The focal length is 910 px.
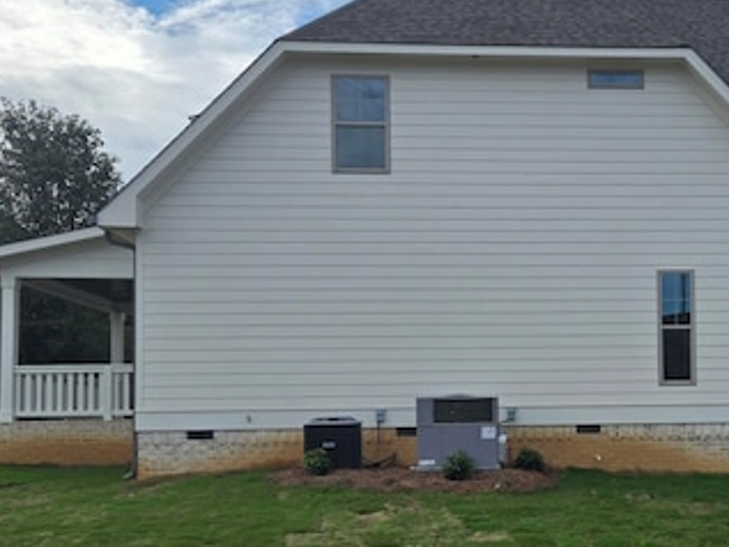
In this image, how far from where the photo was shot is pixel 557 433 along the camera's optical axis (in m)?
13.7

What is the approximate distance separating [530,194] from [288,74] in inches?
163

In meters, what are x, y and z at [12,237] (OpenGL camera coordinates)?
(-8.23, 0.85, -22.42)

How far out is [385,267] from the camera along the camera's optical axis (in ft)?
45.8

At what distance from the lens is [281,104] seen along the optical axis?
1413cm

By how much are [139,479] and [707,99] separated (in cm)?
1036

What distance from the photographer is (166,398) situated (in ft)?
45.8

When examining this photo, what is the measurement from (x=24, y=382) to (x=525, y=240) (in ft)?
28.8

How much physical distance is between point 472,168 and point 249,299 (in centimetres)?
395

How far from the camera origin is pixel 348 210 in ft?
46.0

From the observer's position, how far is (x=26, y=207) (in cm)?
2300

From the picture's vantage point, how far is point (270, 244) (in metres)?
14.0

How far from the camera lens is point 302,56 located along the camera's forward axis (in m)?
14.0

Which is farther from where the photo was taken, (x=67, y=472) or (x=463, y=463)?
(x=67, y=472)

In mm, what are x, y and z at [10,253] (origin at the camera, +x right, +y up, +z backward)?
(-5598, 320, -15162)

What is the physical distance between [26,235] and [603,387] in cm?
1479

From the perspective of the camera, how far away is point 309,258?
45.9 ft

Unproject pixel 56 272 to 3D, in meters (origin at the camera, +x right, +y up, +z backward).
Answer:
(-4.95, 0.03, -15.35)

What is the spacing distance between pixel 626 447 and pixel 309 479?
16.1 ft
